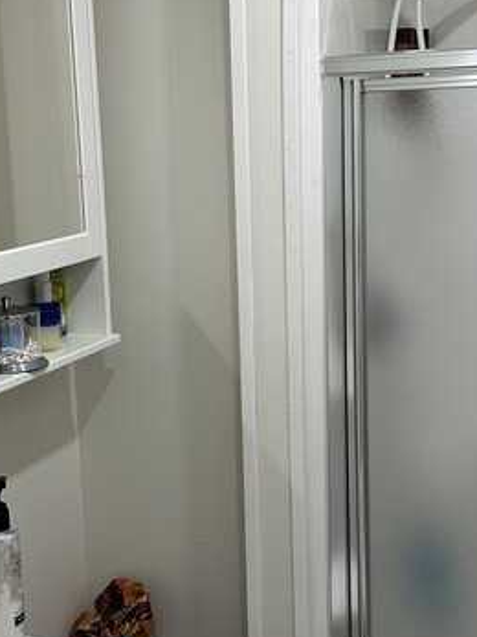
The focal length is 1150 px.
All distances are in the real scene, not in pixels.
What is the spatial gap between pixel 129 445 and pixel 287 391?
1.27ft

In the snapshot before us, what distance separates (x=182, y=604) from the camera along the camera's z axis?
7.87 feet

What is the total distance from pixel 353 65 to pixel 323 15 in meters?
0.10

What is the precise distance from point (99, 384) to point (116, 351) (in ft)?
0.27

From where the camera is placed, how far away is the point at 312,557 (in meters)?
2.23

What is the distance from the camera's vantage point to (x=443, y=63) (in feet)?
6.82

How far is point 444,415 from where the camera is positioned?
221 cm

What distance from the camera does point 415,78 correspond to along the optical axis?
211cm

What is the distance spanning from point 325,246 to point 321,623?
2.42 ft

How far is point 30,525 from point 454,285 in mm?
936

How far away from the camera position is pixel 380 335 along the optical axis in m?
2.23

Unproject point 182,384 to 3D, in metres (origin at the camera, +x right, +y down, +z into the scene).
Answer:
(-0.11, 0.13, 2.31)

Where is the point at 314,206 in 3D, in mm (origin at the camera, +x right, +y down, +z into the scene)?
(141, -206, 2129)

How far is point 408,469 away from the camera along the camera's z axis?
225cm

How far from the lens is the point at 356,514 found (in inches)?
90.2

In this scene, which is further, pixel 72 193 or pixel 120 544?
pixel 120 544

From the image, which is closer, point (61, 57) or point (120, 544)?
point (61, 57)

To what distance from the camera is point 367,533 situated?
2.30m

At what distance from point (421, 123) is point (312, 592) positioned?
92 centimetres

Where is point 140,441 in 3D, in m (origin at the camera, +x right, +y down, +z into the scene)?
(-0.20, 0.25, 2.37)
